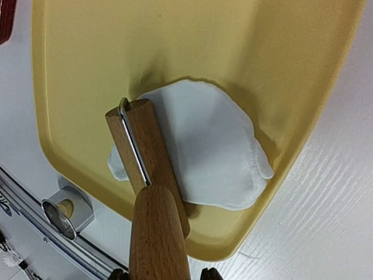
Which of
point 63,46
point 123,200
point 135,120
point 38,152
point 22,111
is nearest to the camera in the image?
point 135,120

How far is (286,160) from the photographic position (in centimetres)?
13.9

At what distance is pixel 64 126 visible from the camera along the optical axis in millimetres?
222

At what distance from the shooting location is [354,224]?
13.3cm

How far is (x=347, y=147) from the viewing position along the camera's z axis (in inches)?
4.67

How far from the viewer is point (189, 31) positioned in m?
0.132

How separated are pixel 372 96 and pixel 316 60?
0.034 meters

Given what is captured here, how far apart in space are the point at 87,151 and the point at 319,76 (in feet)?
0.646

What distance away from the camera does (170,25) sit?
0.441ft

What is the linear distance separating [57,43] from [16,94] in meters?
0.120

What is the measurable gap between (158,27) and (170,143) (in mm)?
73

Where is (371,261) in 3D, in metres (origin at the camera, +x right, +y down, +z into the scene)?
(0.138, 0.086, 0.135)

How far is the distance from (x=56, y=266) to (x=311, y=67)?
1.902 ft

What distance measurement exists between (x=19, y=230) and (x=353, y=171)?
642mm

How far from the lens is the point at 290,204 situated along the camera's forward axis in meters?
0.150

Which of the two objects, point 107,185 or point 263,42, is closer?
point 263,42

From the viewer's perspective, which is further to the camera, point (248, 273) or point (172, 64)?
point (248, 273)

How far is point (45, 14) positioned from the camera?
0.565 ft

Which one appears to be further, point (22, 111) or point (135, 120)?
point (22, 111)

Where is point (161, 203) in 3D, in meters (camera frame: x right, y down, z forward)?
(-0.013, 0.032, 0.126)

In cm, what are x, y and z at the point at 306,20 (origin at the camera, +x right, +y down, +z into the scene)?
(5.8, -5.7, 10.2)

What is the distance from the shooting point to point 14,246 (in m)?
0.646

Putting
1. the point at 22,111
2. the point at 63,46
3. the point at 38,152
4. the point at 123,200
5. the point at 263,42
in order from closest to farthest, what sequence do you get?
the point at 263,42 → the point at 63,46 → the point at 123,200 → the point at 22,111 → the point at 38,152
